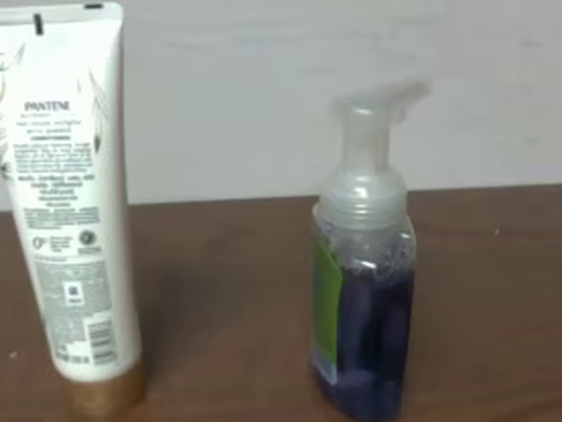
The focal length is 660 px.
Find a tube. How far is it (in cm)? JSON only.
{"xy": [43, 51], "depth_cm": 28.4}
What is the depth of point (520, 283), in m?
0.470
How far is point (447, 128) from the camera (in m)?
0.588
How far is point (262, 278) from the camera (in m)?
0.491
